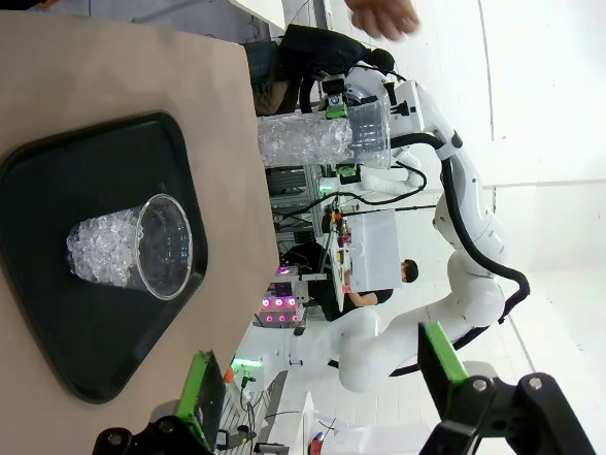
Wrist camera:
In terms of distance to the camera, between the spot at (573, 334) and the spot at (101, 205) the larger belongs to the spot at (573, 334).
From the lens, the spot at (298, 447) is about 1.154 m away.
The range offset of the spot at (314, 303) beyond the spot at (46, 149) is 3.194 m.
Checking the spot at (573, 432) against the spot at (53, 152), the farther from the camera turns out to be the spot at (53, 152).
